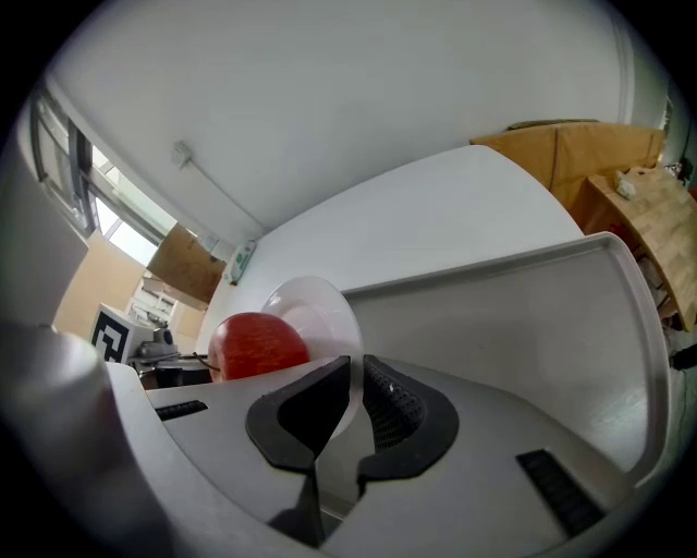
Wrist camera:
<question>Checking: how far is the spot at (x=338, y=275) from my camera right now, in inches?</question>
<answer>about 11.2 inches</answer>
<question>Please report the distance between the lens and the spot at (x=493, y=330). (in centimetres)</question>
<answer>about 11.9 centimetres</answer>
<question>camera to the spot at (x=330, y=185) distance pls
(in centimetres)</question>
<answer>about 53.9 centimetres</answer>
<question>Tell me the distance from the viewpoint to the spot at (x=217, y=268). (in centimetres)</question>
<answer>about 85.1 centimetres</answer>
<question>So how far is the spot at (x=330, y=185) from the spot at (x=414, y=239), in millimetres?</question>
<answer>about 442 millimetres</answer>
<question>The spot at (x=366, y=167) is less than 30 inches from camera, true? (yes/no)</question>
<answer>yes</answer>
